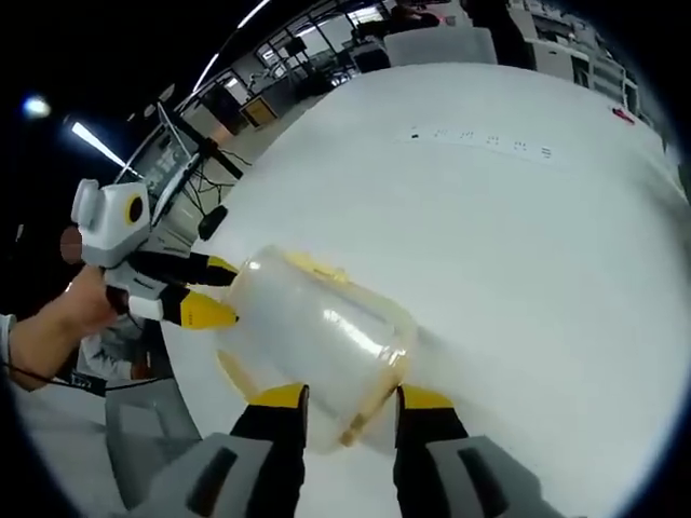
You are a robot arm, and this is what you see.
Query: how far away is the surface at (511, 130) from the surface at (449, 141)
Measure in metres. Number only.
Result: 0.116
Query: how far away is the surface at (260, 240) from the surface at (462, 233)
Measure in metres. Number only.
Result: 0.302
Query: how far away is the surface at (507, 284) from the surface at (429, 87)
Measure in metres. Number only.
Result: 0.530
